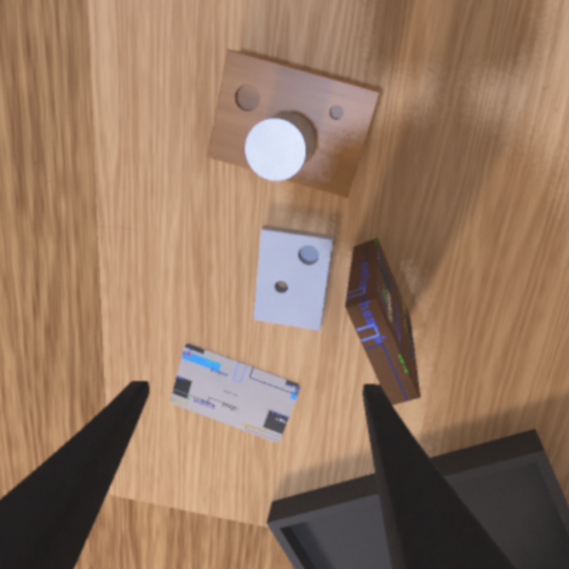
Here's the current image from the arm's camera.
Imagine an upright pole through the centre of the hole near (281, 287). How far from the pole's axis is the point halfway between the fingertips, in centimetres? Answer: 7
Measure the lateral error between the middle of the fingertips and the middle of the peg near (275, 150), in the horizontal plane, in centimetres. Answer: 4
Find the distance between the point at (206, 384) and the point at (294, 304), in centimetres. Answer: 10
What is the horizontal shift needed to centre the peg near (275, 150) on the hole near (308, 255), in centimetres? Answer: 7
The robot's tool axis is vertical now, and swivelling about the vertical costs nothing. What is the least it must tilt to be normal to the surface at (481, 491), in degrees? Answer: 0
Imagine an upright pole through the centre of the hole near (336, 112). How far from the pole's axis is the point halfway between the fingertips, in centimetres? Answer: 5
